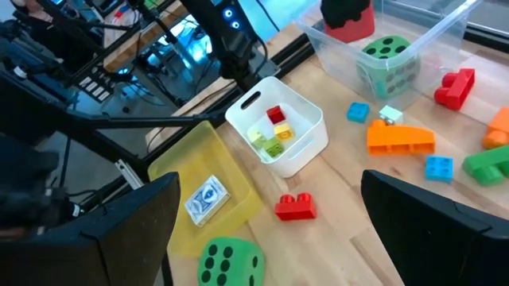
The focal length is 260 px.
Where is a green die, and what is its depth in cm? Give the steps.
Position in the image: (232, 259)
Edge pixels: (199, 261), (264, 261)
Size in pixels = 264 - 199 = 65 px
Physical size ~ 10.4 cm
Distance = focal length * physical size / size in pixels = 260 * 10.4 / 65 = 41.6 cm
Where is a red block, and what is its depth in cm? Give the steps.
Position in the image: (451, 94)
Edge pixels: (444, 105), (466, 68)
Size in pixels = sqrt((466 - 444)**2 + (105 - 68)**2) = 43 px
Physical size ~ 6.9 cm
Distance = focal length * physical size / size in pixels = 260 * 6.9 / 43 = 41.7 cm
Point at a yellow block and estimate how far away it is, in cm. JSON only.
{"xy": [283, 131], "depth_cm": 53.0}
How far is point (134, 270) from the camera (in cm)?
7.2
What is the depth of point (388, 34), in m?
0.581
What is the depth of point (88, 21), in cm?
166.2
